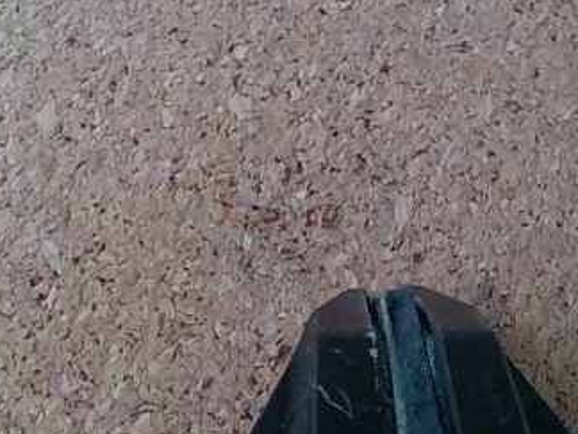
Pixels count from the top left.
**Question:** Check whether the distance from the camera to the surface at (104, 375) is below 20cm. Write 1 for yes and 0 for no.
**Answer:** 1

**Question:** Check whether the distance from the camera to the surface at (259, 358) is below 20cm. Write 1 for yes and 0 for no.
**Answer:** 1

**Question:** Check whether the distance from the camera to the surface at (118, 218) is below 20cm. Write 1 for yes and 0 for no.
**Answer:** 1

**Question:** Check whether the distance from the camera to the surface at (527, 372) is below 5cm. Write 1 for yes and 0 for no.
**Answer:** 0

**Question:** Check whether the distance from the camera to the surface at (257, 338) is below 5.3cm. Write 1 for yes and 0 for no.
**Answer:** 0

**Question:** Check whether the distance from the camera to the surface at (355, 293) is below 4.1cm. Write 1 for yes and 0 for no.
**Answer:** 0

